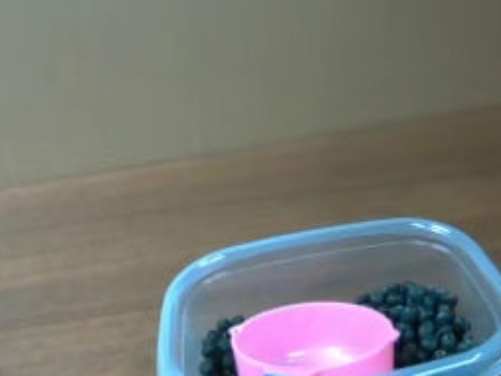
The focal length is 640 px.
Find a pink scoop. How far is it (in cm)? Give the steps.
Position in the image: (315, 343)
Endpoints: (234, 353), (399, 332)
Apparent size = sqrt((399 - 234)**2 + (353 - 332)**2) = 166 px
Real size ~ 7.5 cm
Distance from the camera = focal length * real size / apparent size = 640 * 7.5 / 166 = 28.9 cm
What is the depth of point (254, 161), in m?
0.618
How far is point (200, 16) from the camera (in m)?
0.589
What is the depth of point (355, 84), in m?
0.631
